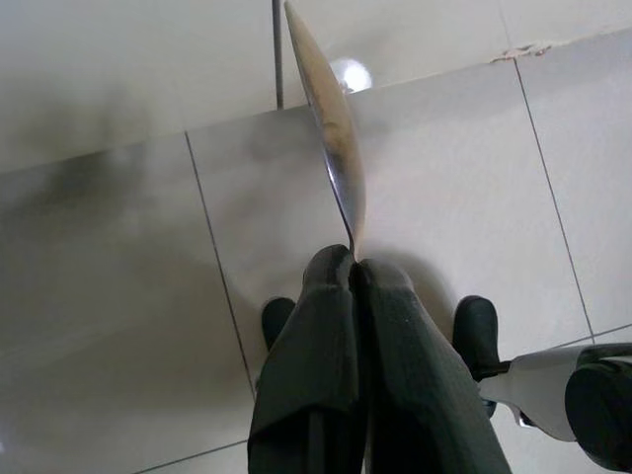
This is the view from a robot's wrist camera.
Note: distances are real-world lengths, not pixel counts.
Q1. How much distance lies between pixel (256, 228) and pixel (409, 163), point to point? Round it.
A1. 28 centimeters

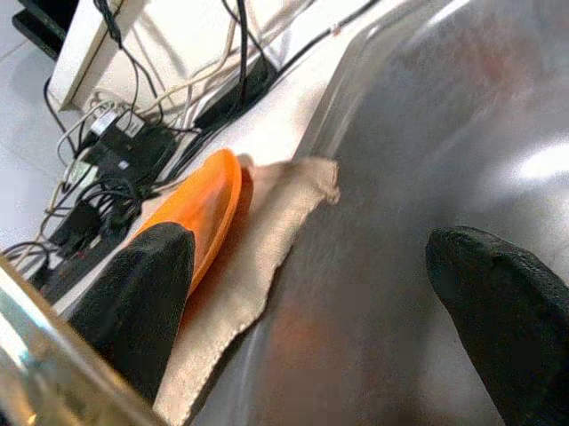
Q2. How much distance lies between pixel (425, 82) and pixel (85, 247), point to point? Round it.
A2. 51 centimeters

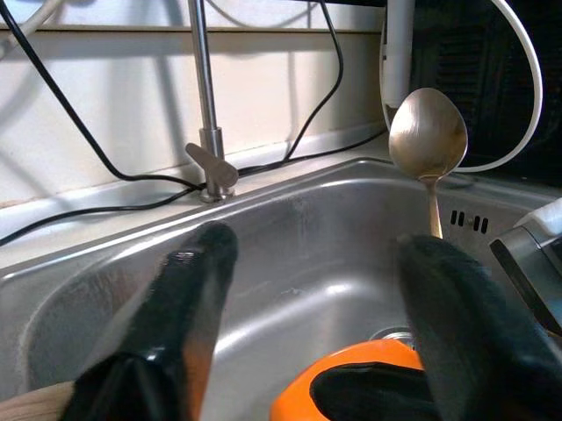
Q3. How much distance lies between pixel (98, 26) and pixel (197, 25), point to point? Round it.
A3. 10 centimeters

